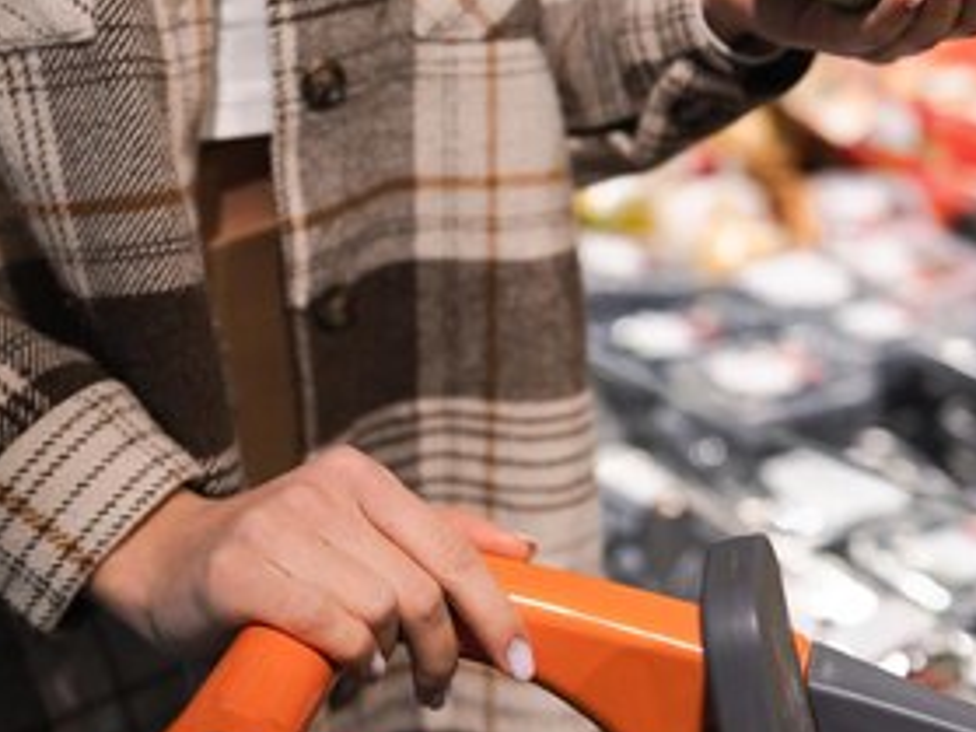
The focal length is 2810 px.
At what distance from the camera does the orange shopping cart handle at (568, 656) appear?
(A) 1.015m
(B) 0.638m
A
